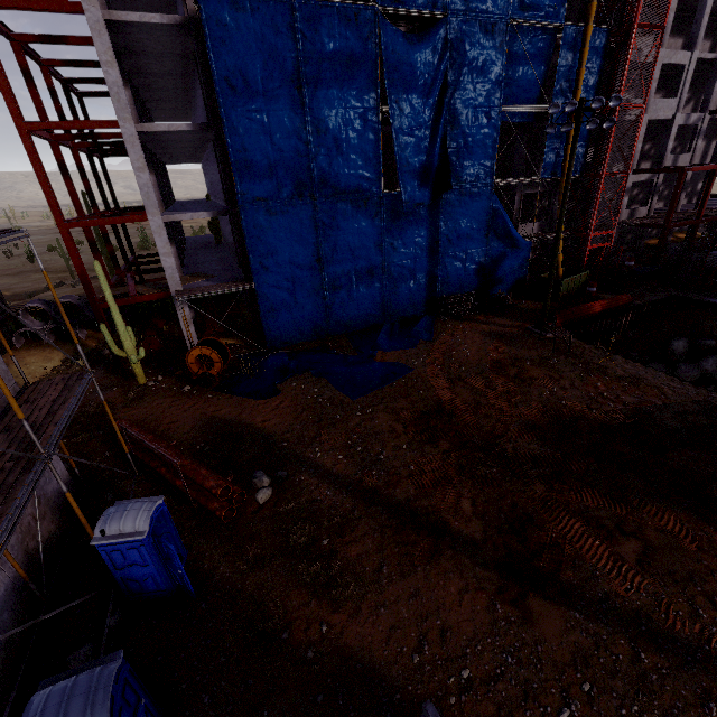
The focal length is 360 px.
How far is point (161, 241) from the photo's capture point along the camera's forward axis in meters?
18.7

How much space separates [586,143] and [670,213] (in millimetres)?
9928

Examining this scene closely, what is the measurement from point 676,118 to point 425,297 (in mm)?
26895

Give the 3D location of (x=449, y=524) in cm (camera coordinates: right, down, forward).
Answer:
(259, 472, 1017)

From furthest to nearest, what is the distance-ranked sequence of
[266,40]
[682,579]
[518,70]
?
[518,70] → [266,40] → [682,579]

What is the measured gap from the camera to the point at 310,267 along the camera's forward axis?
2053 centimetres

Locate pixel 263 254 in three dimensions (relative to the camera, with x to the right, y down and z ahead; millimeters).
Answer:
(-5083, -5564, 19250)

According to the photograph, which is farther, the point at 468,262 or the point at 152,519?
the point at 468,262

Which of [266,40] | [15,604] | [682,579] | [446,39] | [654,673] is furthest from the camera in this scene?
[446,39]

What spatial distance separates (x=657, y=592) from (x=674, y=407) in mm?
8835

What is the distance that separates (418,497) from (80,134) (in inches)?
958

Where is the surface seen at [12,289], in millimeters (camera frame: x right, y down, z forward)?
(-49890, -9946, 51750)

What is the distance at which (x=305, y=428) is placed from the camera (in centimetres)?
1457

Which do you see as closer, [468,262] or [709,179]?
[468,262]

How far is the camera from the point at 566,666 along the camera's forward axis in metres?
7.14

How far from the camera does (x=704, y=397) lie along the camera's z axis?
48.2ft

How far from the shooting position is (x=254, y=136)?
17.0 m

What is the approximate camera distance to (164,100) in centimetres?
2922

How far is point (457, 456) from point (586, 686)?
21.3 feet

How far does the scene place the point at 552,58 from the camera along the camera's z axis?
1008 inches

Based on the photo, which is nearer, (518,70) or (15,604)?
(15,604)

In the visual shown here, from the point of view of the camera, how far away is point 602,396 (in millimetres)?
15195

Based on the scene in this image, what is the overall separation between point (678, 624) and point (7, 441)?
14880mm
